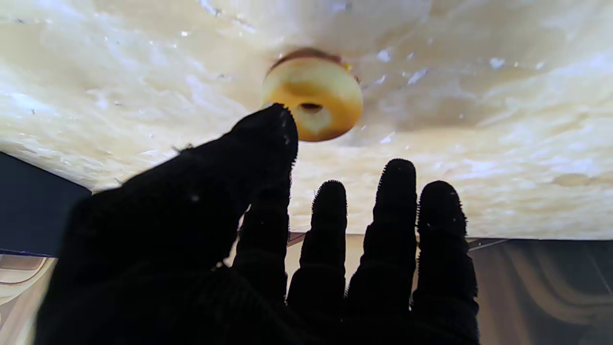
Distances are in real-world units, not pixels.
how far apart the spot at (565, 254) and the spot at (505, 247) About 8.3 centimetres.
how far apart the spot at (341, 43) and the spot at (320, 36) About 1.0 centimetres.
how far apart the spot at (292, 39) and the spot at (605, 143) About 20.8 centimetres.
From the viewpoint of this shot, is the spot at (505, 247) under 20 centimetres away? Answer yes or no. No.
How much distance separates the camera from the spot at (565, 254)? About 38.9 centimetres.
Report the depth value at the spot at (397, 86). About 12.8 centimetres.
